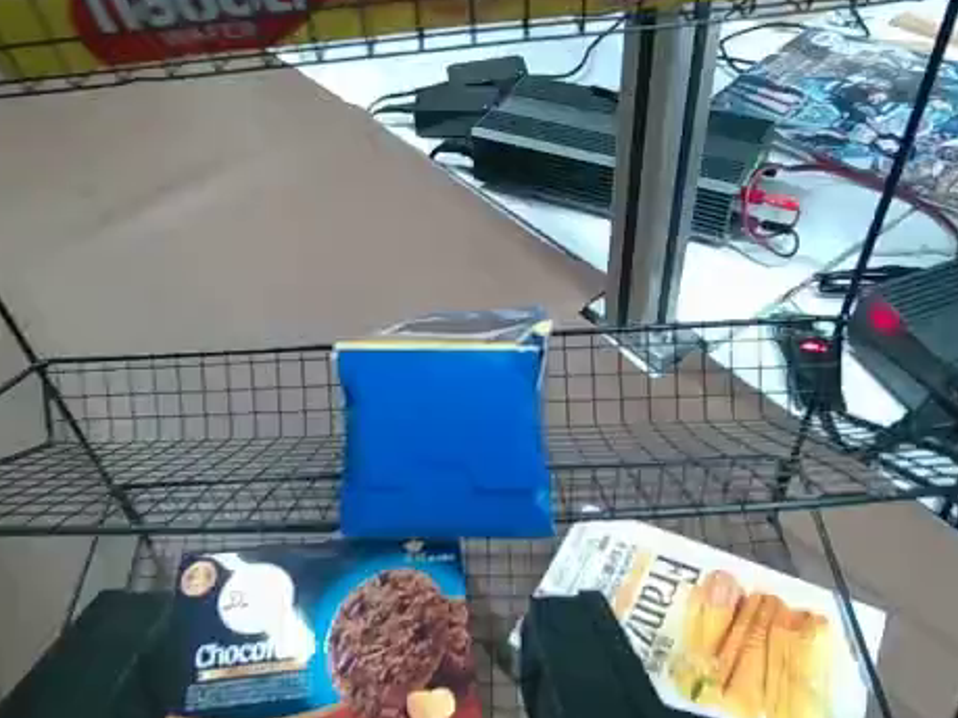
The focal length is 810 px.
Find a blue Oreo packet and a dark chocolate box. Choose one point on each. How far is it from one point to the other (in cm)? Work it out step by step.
Blue Oreo packet: pixel (443, 389), depth ~ 21.5 cm
Dark chocolate box: pixel (326, 664), depth ~ 39.4 cm
Offset across the image ~ 14.9 cm
Depth offset = 39.4 - 21.5 = 17.9 cm
Total distance = sqrt(offset across the image**2 + depth offset**2) = sqrt(14.9**2 + 17.9**2) = 23.3 cm
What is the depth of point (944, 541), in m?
0.466
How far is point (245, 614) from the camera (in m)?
0.418
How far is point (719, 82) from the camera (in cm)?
83.5
